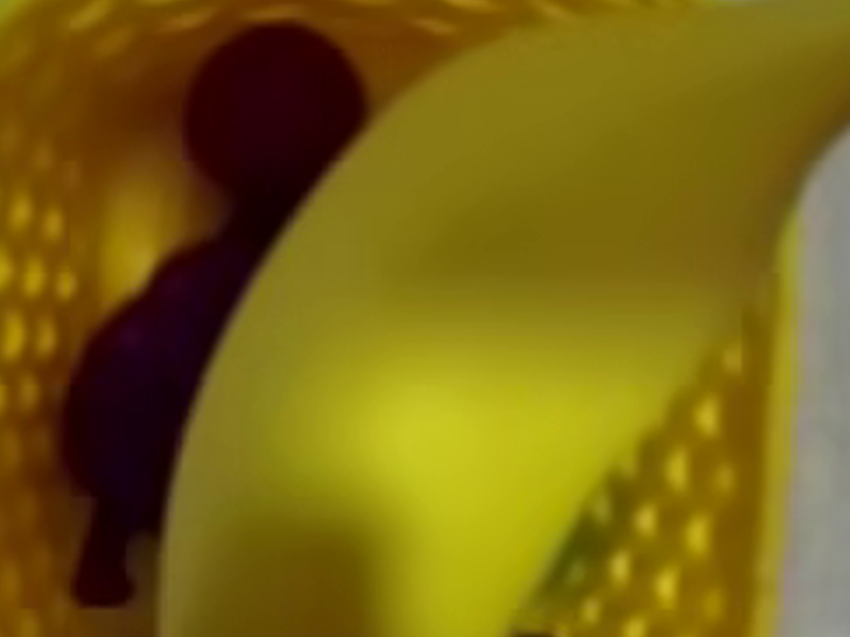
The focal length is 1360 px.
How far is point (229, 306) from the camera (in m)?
0.32
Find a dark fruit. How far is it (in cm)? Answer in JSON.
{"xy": [271, 99], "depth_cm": 32.4}
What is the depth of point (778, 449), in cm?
28.9
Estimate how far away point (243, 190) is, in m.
0.34
